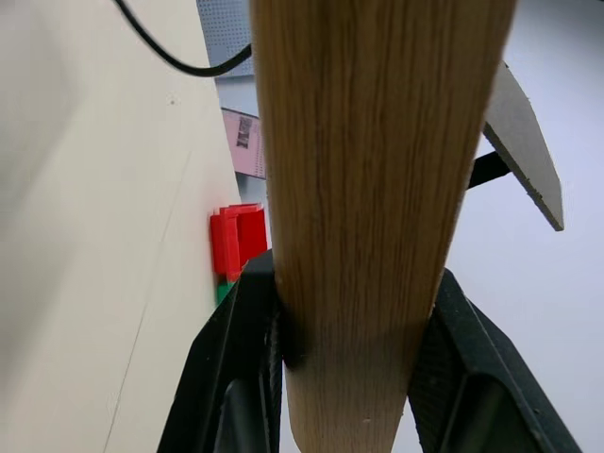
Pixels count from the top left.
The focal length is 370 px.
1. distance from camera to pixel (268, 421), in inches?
about 2.4 inches
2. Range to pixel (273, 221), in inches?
about 2.5 inches
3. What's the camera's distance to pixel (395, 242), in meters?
about 0.058 meters
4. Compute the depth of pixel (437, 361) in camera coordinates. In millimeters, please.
about 65 millimeters
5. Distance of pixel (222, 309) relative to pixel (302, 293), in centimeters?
about 1.6 centimeters
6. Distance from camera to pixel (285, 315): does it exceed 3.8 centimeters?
yes
